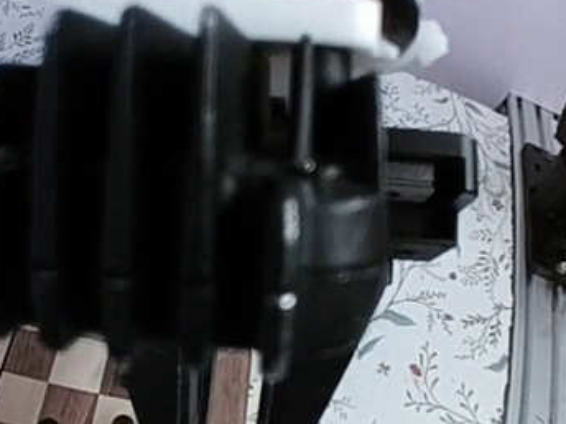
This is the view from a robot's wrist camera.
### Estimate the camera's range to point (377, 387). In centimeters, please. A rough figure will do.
roughly 37 cm

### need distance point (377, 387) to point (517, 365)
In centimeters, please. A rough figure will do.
roughly 13 cm

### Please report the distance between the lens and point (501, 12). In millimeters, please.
roughly 645 mm

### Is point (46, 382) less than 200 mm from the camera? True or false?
false

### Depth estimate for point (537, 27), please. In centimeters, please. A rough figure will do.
roughly 65 cm

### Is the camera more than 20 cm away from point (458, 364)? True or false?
true

